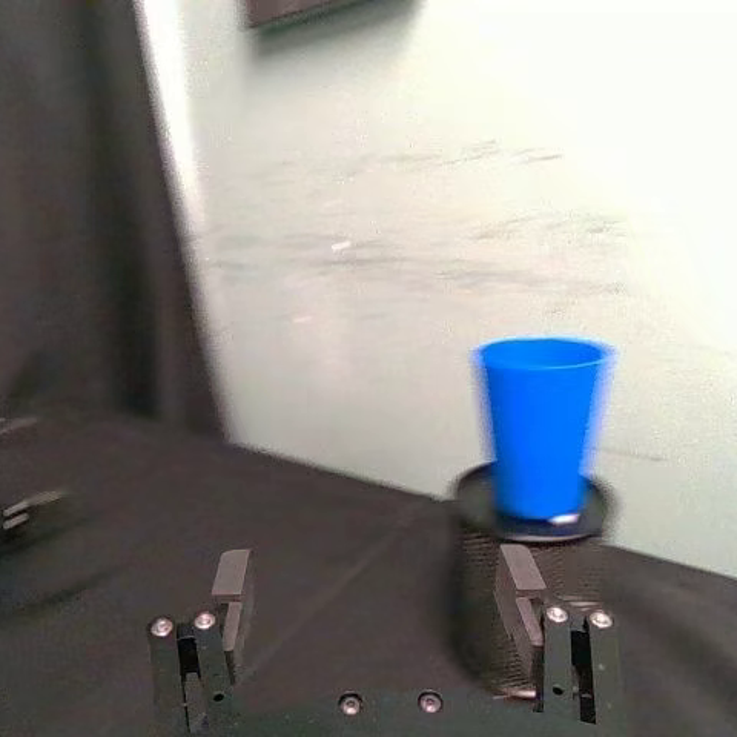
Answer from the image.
Query: How wide is the blue cup @ (544, 383), for grasping purposes? Round it. Don't use digits.
Result: five centimetres
Query: What is the longest dimension of the blue cup @ (544, 383)? Round it. Don't use digits.
Result: ten centimetres
